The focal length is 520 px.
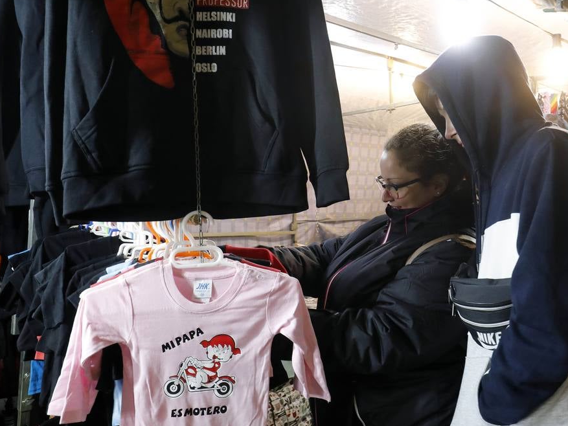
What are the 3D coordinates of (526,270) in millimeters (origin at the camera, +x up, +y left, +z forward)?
(-120, -507, 1043)

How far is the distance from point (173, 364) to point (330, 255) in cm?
84

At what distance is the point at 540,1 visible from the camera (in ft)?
7.95

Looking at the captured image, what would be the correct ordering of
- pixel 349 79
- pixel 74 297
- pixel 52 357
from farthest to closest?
pixel 349 79 → pixel 52 357 → pixel 74 297

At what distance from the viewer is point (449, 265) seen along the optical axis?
140cm

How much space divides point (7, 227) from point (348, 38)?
2.26 metres

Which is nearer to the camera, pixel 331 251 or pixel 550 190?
pixel 550 190

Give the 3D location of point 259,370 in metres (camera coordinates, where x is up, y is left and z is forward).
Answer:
(-0.35, 0.05, 1.16)

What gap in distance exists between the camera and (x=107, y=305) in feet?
3.62

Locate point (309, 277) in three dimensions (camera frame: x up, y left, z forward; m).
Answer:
(-0.21, -0.09, 1.73)

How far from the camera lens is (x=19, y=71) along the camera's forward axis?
144 cm

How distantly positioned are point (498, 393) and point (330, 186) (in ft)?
1.91

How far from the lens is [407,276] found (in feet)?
4.53

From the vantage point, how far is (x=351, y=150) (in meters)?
4.85

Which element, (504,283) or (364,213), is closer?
(504,283)

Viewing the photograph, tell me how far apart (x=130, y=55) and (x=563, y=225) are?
0.96 m

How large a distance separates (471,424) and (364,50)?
296 cm

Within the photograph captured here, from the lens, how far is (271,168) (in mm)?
1123

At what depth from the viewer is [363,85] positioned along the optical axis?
4.45 meters

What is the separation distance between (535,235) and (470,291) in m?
0.21

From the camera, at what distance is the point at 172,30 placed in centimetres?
110

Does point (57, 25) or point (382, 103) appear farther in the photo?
point (382, 103)

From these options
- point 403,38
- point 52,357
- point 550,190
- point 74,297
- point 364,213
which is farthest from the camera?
point 364,213
